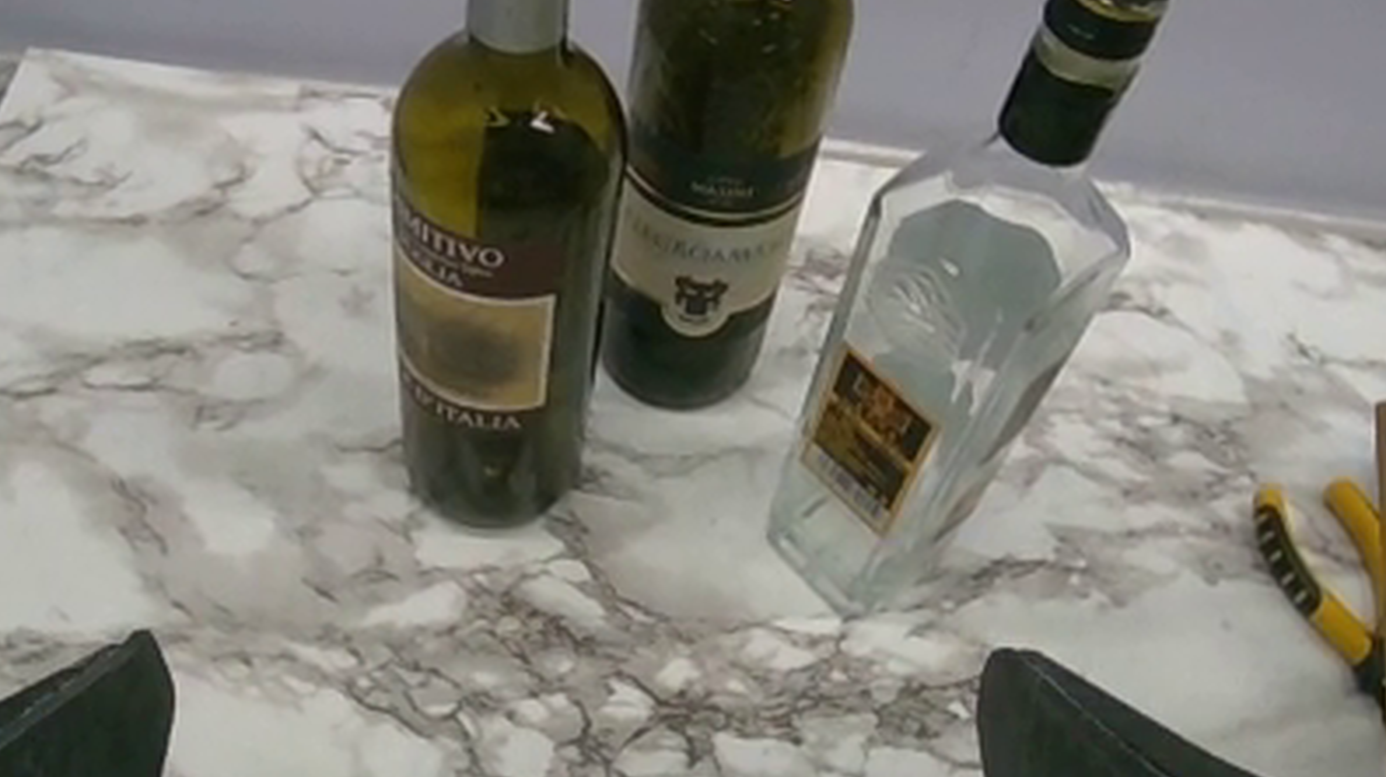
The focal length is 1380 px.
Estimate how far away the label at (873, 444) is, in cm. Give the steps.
Actual size ≈ 4.3 cm
Edge pixels: (817, 414), (919, 469)
Size in the image = √((919 − 817)² + (469 − 414)²) = 116 px
Depth = focal length × actual size ÷ size in the image = 1380 × 4.3 ÷ 116 = 51.2 cm
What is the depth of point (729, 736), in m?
0.524
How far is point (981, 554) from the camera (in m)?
0.584
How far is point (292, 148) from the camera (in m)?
0.667
